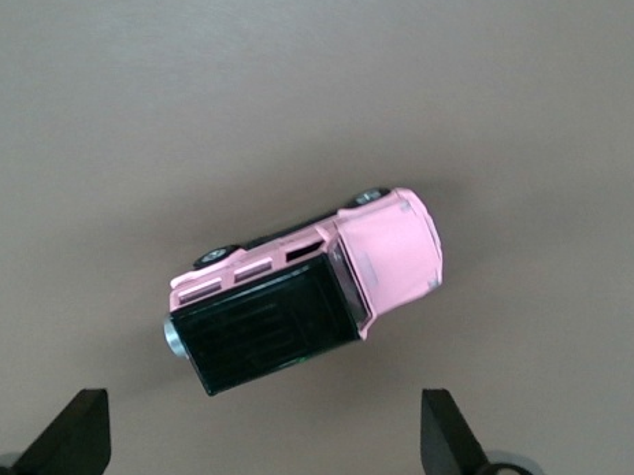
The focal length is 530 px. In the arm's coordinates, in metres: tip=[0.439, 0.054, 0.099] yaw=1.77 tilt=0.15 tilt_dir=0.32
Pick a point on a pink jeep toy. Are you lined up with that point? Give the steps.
Pink jeep toy: pixel (263, 303)
Going straight down, the gripper lands at: (272, 313)
Offset right in the picture ≈ -0.003 m
Offset up in the picture ≈ 0.005 m
Picture right, in the arm's axes = (cos(yaw), sin(yaw)) = (cos(1.77), sin(1.77)) = (-0.198, 0.980)
Picture up, in the arm's axes = (-sin(yaw), cos(yaw)) = (-0.980, -0.198)
Move = offset right · picture right + offset up · picture up = -0.003 · (-0.198, 0.980) + 0.005 · (-0.980, -0.198) = (-0.004, -0.004) m
Goal = tip + move = (0.439, 0.054) + (-0.004, -0.004) = (0.435, 0.050) m
Distance to move = √((-0.004)² + (-0.004)²) = 0.006 m
Lined up (within 0.02 m)? 0.006 < 0.02, so yes
